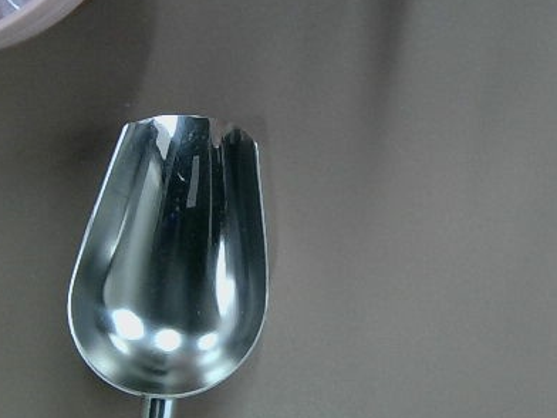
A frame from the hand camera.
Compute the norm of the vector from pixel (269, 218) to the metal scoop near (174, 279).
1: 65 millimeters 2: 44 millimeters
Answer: 1
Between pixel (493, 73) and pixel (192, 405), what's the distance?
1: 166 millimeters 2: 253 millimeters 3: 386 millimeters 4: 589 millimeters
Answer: 2
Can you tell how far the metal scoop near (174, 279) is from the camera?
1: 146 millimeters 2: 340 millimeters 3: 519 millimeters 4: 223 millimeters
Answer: 2
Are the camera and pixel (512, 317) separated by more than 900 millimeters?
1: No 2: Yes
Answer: 1
